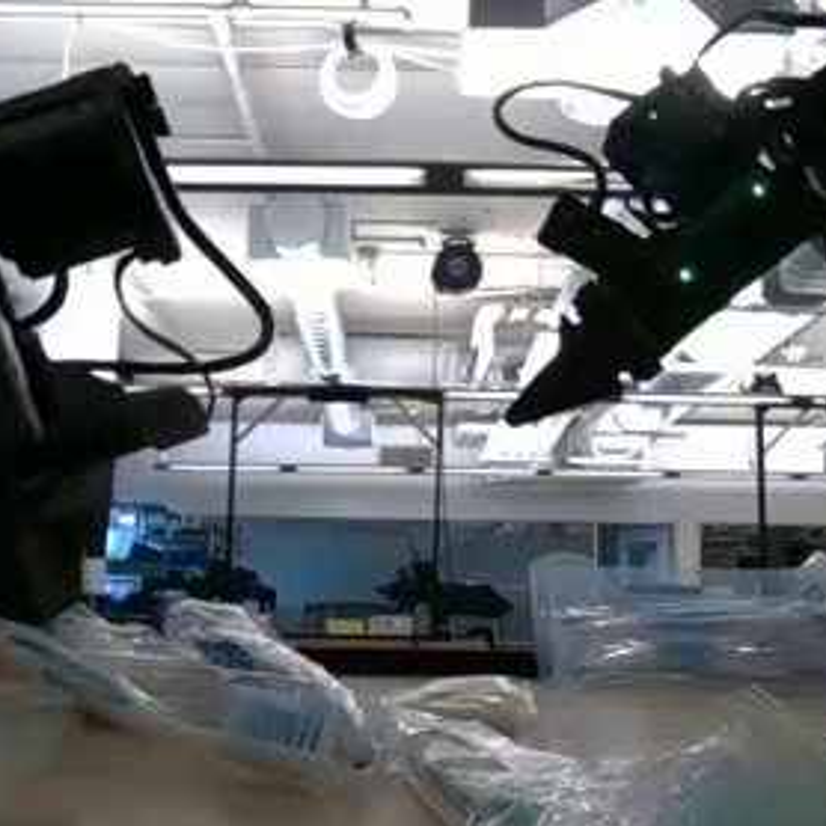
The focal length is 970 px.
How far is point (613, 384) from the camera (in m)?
0.57
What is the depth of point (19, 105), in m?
0.38
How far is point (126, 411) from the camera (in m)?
0.33
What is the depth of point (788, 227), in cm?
54.7
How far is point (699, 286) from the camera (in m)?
0.56
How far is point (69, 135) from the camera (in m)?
0.36
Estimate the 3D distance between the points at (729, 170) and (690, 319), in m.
0.10
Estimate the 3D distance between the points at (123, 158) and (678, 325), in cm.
34.3
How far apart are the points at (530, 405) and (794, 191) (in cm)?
19.0
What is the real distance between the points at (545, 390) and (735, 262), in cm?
13.0
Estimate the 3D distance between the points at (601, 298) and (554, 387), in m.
0.10
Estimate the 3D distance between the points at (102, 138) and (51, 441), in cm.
11.5
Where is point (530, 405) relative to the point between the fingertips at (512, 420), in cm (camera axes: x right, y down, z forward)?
1.0, -0.8, -1.3
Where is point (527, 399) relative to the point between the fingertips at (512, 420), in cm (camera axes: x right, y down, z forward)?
0.8, -1.1, -1.4
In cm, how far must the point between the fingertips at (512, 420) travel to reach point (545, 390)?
3.2
